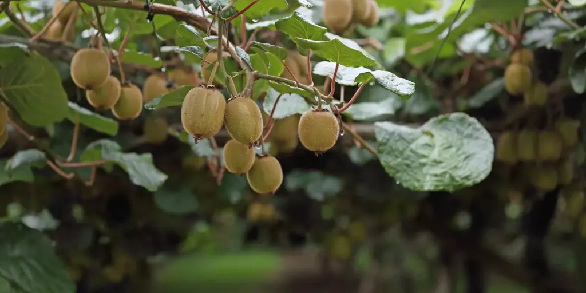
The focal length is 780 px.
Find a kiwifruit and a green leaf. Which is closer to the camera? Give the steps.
Kiwifruit: pixel (203, 112), depth ≈ 85.4 cm
Green leaf: pixel (436, 152), depth ≈ 113.2 cm
Comparison: 85.4 < 113.2
Answer: kiwifruit
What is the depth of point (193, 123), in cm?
86.0
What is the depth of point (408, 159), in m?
1.124
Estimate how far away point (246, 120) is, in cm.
85.3
